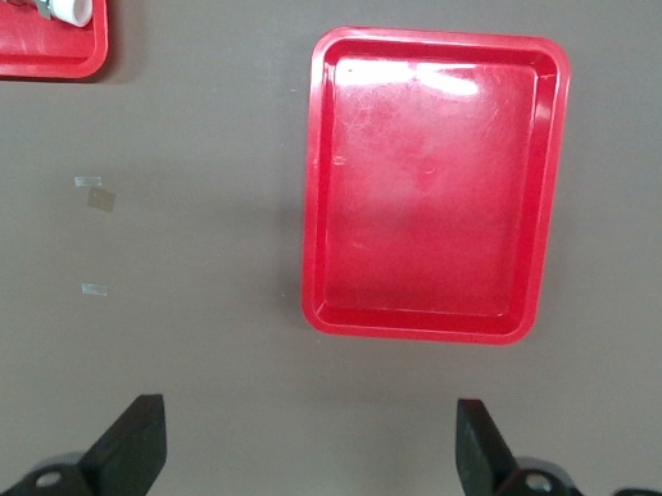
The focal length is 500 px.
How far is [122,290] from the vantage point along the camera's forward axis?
23.90 inches

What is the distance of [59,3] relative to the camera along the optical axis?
0.487m

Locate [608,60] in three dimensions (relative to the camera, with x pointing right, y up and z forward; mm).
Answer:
(295, 199, 506)

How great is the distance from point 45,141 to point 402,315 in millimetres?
455

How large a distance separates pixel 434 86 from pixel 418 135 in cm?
5.4

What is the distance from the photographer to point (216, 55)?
53.3 cm

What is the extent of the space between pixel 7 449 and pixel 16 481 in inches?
1.89

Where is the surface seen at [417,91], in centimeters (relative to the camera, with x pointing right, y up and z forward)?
(9.3, 16.9, 52.6)

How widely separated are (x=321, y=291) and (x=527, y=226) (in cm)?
24.4

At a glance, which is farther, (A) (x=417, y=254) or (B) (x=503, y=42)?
(A) (x=417, y=254)

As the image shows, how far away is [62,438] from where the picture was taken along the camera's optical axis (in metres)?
0.663

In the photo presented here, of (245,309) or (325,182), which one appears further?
(245,309)

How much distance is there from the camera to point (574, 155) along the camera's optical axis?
1.745 feet

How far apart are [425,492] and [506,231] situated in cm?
35.6

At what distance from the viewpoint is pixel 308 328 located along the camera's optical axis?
603 mm

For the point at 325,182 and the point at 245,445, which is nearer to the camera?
the point at 325,182

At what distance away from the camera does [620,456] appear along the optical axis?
616 mm

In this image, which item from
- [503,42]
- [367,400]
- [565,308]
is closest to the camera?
[503,42]

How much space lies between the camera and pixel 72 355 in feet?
2.075

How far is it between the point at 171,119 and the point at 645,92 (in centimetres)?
51.8

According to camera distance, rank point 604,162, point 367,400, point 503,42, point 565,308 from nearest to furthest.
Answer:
point 503,42
point 604,162
point 565,308
point 367,400

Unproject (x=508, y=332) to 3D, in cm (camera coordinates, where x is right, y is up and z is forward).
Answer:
(20.0, -9.5, 55.5)

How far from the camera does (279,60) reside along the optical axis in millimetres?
530
